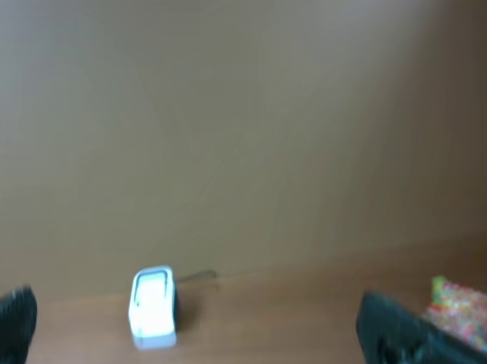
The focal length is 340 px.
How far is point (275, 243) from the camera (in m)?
0.749
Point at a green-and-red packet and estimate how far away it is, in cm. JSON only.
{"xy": [478, 306], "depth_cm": 51.5}
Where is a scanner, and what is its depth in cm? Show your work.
Position in the image: (153, 306)
Edge pixels: (152, 267), (152, 348)
Span in pixels = 348 - 267 = 81 px
Actual span: about 16.9 cm
Depth = focal length * actual span / span in pixels = 340 * 16.9 / 81 = 70.9 cm
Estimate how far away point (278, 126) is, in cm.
66.3
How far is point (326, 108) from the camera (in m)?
0.642
